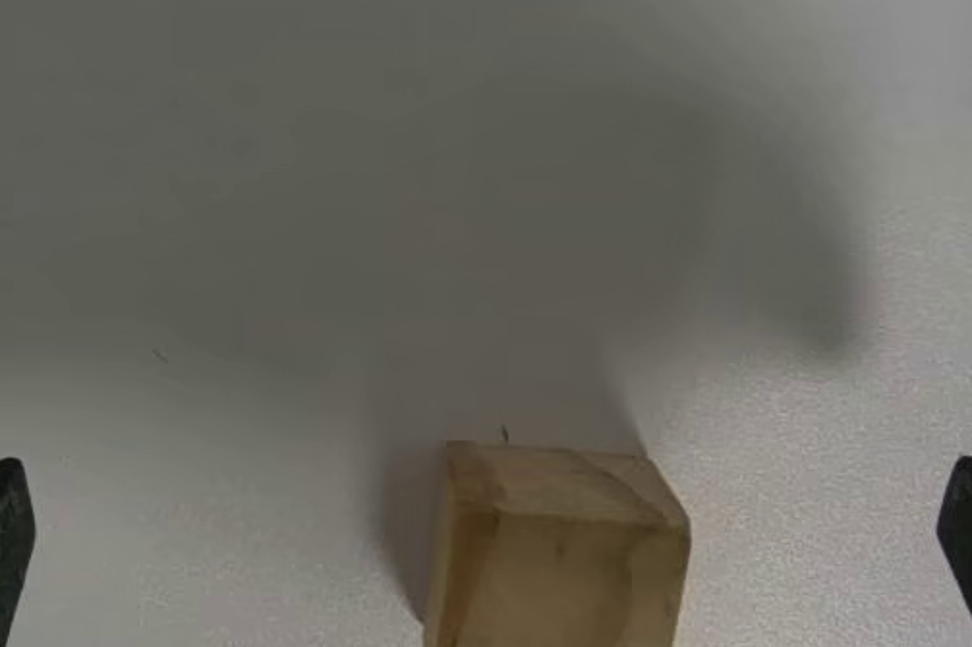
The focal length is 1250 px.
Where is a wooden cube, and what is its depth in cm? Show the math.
Pixel: (557, 590)
Endpoints: (430, 577), (680, 600)
Span in the image = sqrt((680 - 430)^2 + (600 - 577)^2) = 251 px
Physical span ≈ 2.6 cm
Distance = focal length * physical span / span in the image = 1250 * 2.6 / 251 = 12.9 cm
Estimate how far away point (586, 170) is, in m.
0.140
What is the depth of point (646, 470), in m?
0.147
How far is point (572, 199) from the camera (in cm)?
14.1
